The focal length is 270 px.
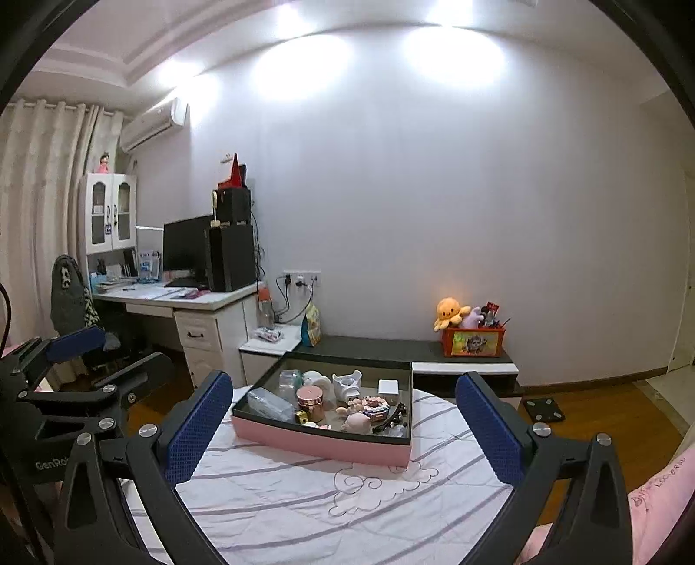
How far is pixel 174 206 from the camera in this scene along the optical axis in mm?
1696

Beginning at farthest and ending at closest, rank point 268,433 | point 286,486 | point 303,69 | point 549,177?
point 303,69 → point 549,177 → point 268,433 → point 286,486

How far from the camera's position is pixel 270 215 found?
60.41 inches

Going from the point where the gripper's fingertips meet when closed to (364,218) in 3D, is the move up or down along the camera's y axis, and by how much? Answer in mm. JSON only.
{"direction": "up", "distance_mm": 468}

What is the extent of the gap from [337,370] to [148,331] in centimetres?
244.5

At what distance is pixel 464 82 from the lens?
109.1cm

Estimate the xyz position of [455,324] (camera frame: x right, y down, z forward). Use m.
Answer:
(0.565, 0.134, 1.249)

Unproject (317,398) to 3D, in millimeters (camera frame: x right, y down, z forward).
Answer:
(-40, 162, 412)

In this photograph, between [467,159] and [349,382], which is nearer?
[349,382]

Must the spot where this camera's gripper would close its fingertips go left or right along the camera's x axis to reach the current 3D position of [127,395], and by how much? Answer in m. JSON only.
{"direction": "left", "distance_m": 0.099}

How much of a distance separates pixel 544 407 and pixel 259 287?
1.94 m

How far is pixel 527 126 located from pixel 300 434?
1844 mm

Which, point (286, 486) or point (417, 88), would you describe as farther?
point (417, 88)

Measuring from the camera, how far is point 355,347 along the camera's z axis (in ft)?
4.69

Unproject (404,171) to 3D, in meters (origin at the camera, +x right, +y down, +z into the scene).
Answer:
(0.338, -0.684, 1.316)

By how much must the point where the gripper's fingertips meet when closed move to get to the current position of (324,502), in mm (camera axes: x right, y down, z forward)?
(-23, 215, 130)

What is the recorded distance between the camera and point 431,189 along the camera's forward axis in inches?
51.44

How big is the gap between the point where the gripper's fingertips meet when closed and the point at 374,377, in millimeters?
426

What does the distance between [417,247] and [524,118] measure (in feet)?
3.66

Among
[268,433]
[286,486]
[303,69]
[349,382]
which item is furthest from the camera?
[303,69]

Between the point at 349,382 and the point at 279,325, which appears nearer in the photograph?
the point at 349,382

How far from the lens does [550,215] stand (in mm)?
1162

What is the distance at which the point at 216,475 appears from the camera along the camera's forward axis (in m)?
0.28

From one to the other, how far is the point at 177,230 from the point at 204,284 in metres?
0.44

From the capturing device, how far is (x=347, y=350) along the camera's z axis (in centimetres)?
140.4

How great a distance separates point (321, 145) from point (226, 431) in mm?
1495

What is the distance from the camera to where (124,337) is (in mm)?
1396
